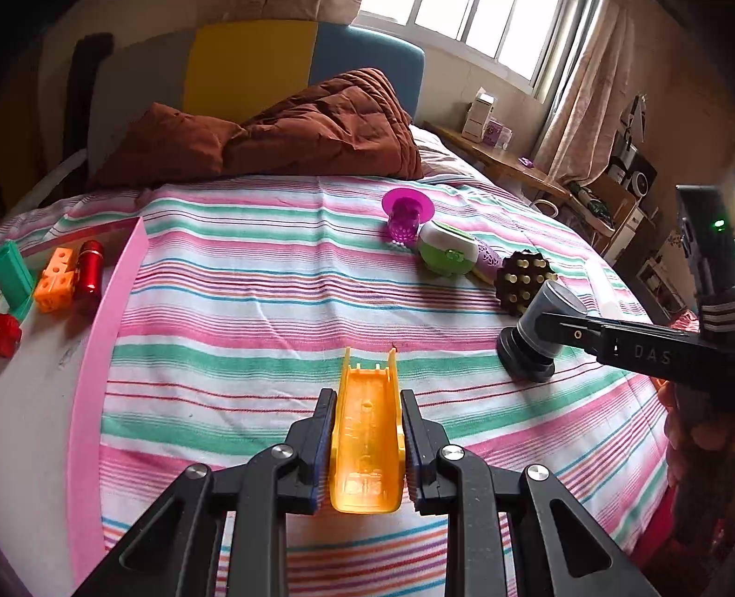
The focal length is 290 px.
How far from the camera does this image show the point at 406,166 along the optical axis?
432mm

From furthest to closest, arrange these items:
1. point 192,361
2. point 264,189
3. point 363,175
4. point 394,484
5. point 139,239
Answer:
point 363,175
point 264,189
point 139,239
point 192,361
point 394,484

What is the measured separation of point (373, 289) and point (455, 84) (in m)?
1.33

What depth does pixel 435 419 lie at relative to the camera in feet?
0.49

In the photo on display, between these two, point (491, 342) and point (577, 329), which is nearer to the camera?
point (577, 329)

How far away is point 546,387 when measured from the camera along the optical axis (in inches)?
7.43

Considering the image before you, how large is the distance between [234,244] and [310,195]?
0.415 feet

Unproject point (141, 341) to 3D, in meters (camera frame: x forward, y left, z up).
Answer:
(0.130, 0.135, -0.023)

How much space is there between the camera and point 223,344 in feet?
0.50

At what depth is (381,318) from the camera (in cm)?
20.1

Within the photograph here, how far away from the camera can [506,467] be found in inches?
5.25

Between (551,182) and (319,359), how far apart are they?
1272 millimetres

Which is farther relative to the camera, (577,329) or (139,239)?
(139,239)

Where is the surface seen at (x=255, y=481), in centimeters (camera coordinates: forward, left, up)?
(5.7, 2.9, -4.6)

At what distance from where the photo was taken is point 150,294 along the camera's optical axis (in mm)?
155

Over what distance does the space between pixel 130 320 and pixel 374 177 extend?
368mm

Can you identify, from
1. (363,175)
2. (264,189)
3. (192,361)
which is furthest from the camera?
(363,175)

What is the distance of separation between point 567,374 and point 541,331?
8.6 cm

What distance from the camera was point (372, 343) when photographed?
181mm

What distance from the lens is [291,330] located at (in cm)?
17.2

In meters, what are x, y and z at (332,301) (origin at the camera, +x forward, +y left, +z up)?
(0.196, 0.024, -0.002)

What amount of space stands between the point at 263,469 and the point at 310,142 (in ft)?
1.19

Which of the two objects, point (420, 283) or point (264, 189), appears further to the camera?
point (264, 189)
